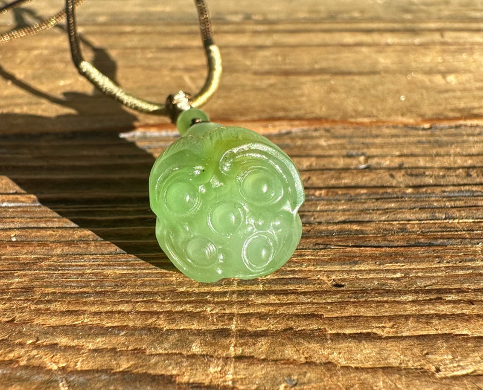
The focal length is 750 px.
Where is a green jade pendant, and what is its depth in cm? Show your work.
Pixel: (225, 201)
Edges: (179, 115), (264, 275)
Span in the image = √((264 − 179)² + (275 − 115)²) = 181 px
Physical span ≈ 2.3 cm
Distance from the camera = focal length × physical span ÷ span in the image = 750 × 2.3 ÷ 181 = 9.5 cm
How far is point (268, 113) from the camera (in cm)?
12.4
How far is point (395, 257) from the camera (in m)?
0.10
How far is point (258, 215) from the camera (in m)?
0.10
